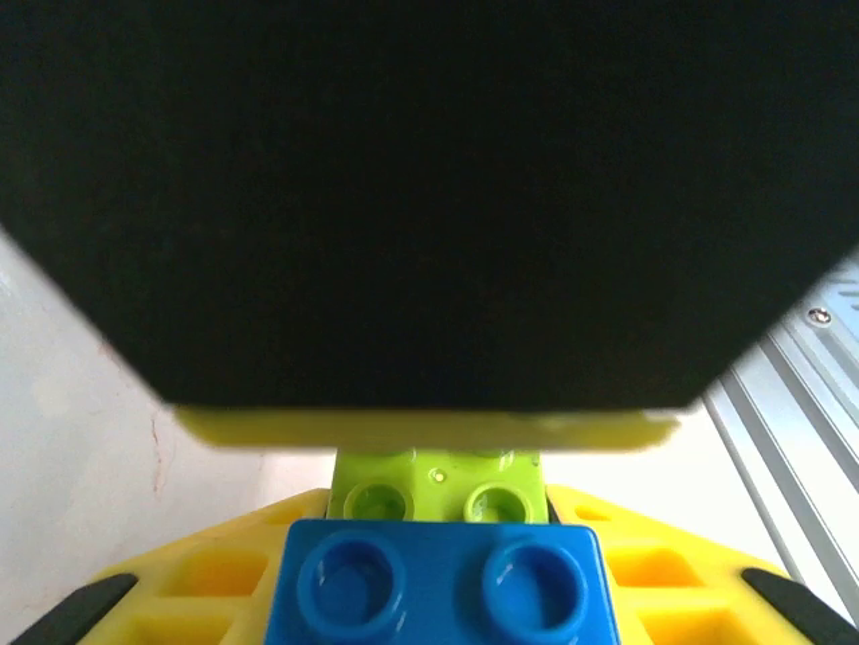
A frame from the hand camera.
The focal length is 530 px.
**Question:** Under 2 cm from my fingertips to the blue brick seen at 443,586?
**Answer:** no

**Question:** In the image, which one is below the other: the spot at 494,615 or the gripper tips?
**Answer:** the spot at 494,615

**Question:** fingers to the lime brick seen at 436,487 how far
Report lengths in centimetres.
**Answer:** 2.2 cm

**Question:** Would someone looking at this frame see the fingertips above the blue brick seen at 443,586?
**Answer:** yes

